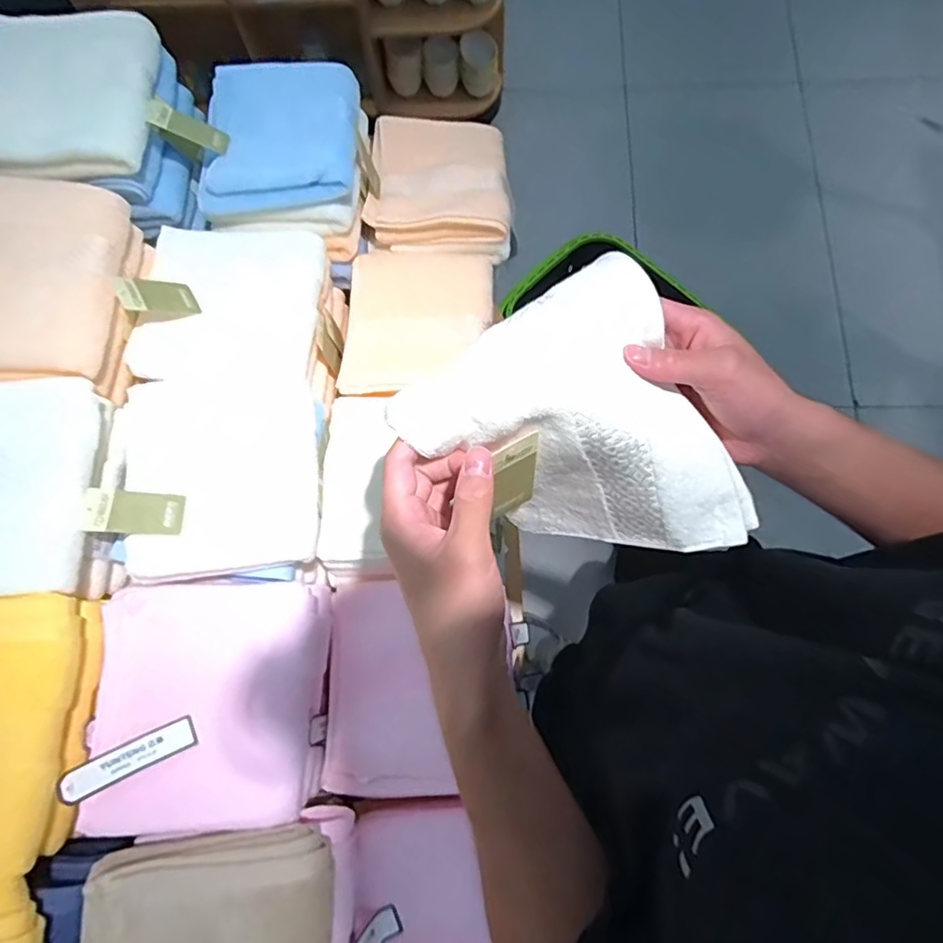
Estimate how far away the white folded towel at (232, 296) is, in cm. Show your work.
Opposite edges: (132, 332), (315, 332)
Real size: about 20.1 cm
Size in the image = 315 - 132 = 183 px
Focal length: about 560 px
Distance from the camera = focal length * real size / size in the image = 560 * 20.1 / 183 = 61.5 cm
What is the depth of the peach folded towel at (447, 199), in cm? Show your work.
Opposite edges: (363, 208), (513, 208)
Real size: about 18.7 cm
Size in the image = 513 - 363 = 150 px
Distance from the camera = focal length * real size / size in the image = 560 * 18.7 / 150 = 69.8 cm
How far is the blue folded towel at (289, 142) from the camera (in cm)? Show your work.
Opposite edges: (202, 170), (356, 170)
Real size: about 17.0 cm
Size in the image = 356 - 202 = 154 px
Distance from the camera = focal length * real size / size in the image = 560 * 17.0 / 154 = 61.8 cm
